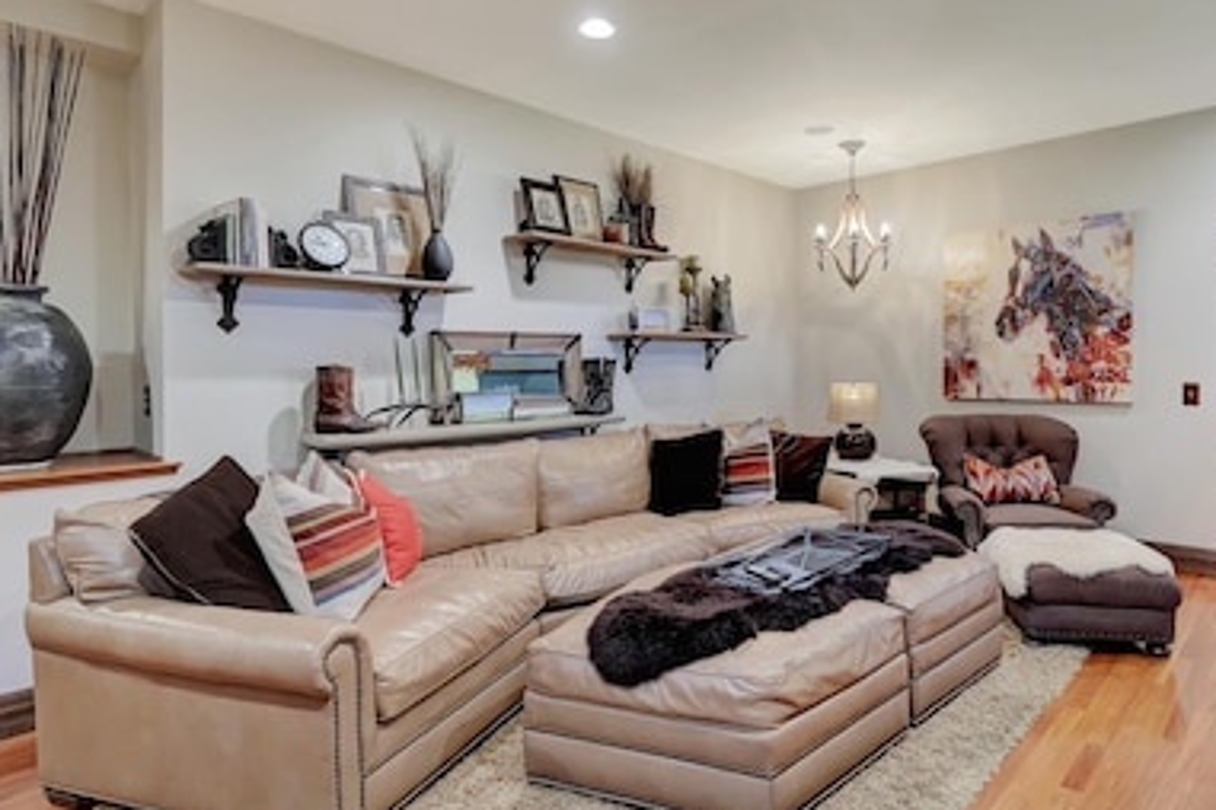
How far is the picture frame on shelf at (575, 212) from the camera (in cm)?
451.4
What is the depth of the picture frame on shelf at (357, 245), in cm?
349.7
